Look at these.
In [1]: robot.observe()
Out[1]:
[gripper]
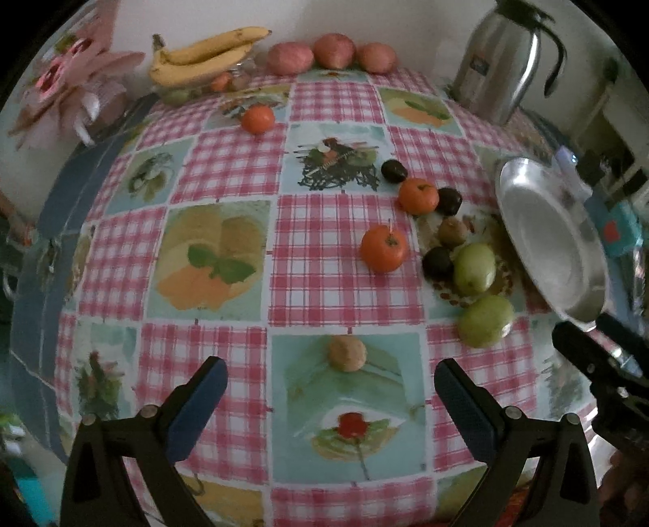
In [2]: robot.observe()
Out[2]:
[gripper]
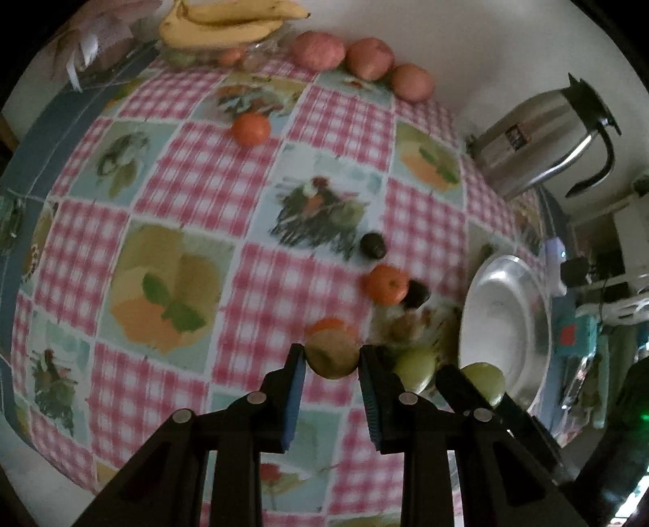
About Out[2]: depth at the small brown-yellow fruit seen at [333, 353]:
11 centimeters
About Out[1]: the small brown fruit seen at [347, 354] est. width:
3 centimeters
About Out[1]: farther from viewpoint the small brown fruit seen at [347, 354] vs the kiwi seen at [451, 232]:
the kiwi
